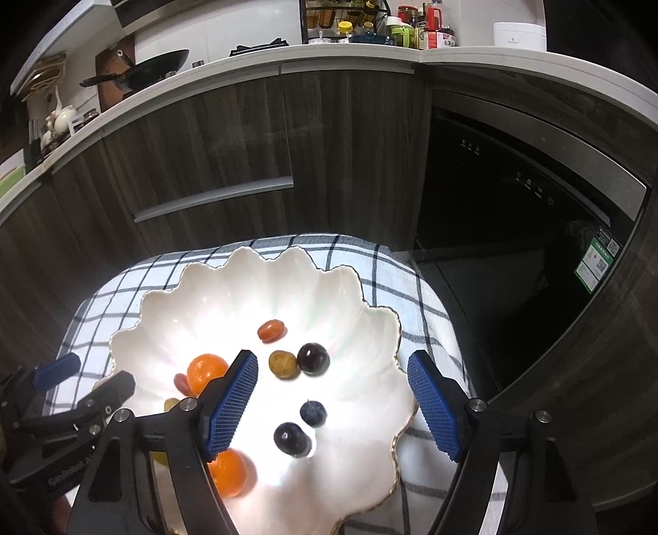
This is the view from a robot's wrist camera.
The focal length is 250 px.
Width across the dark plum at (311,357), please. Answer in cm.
2.8 cm.
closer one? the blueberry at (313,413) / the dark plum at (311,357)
The blueberry.
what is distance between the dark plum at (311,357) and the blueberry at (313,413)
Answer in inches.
1.9 in.
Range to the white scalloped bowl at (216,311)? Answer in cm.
26.1 cm.
